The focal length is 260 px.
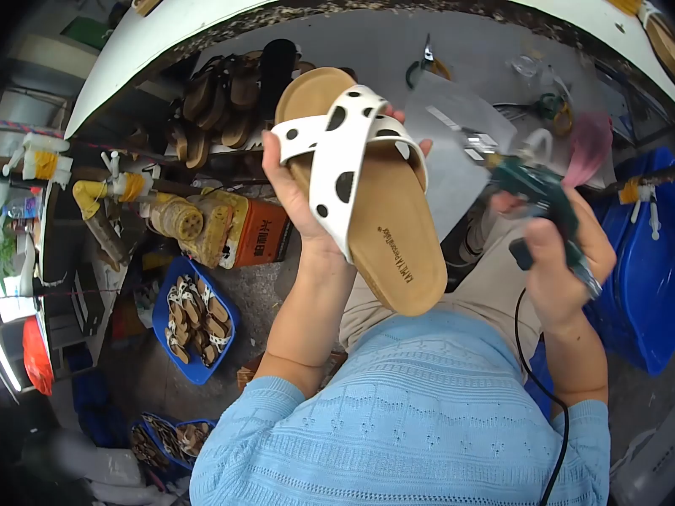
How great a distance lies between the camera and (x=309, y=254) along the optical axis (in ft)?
0.792

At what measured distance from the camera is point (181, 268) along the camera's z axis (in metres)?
1.152

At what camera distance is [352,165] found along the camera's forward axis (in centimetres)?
16.7

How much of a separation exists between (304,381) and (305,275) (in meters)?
0.148

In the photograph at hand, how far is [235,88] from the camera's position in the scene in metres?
0.482

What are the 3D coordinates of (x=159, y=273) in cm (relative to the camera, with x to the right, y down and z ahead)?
(-103.7, 10.8, 125.2)

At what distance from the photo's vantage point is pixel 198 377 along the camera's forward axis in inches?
45.97

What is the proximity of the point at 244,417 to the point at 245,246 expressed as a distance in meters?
0.677

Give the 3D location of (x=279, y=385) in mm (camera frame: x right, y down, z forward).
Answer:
(-68, 151, 267)

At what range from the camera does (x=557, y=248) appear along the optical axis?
0.353ft

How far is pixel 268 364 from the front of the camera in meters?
0.325

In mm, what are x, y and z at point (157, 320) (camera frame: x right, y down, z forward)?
(-1049, 379, 1210)

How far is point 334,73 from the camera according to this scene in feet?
0.653

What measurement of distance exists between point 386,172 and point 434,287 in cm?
11.1

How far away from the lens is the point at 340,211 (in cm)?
18.3

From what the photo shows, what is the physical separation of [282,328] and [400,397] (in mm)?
174

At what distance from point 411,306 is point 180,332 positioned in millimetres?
1307
